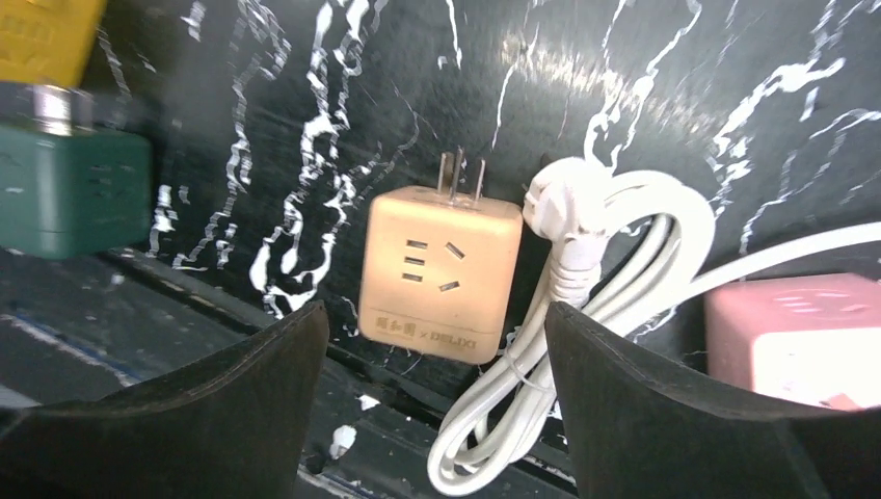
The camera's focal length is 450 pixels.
is the pink block at (794, 327) within 0.3 m of the gripper fingertips, measured straight-line? Answer in JSON.

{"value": true}

If the fingertips moved straight toward the tan plug adapter and could travel 0.01 m, would they reach it? Answer in JSON.

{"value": false}

